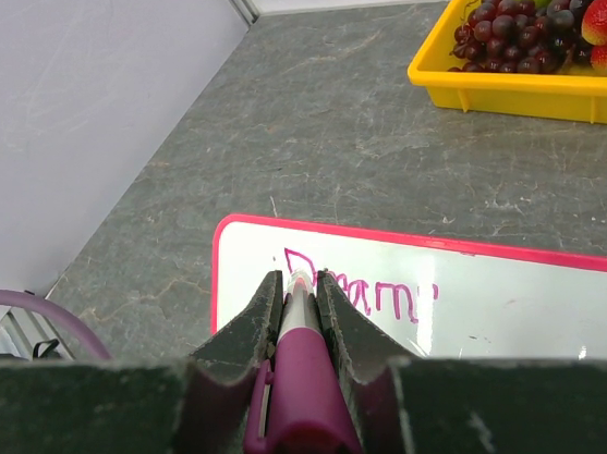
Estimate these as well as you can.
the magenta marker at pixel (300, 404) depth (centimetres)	6.5
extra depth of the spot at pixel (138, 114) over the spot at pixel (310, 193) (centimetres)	29.5
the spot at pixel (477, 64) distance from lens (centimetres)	47.7
